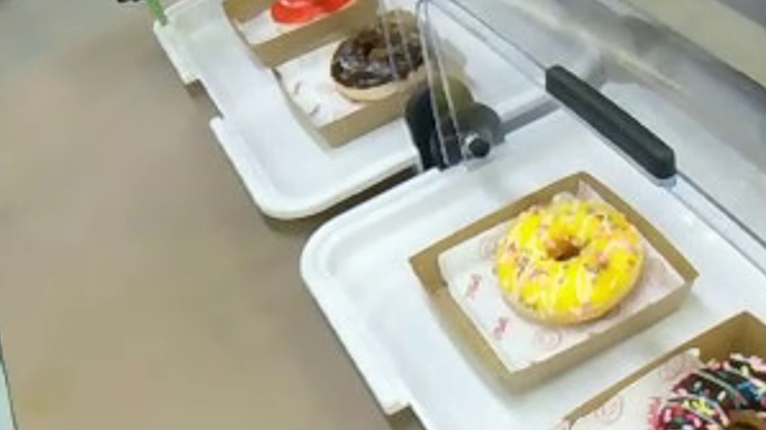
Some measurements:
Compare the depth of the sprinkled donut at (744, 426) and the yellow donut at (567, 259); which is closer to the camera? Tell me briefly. The sprinkled donut is closest.
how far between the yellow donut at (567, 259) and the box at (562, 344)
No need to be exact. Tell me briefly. Straight line: 5 cm.
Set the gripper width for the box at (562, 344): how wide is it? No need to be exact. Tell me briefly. 14 cm or so.
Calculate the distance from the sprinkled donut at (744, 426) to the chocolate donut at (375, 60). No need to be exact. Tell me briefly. Around 48 cm.
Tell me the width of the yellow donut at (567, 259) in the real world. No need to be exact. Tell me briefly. My estimate is 9 cm.
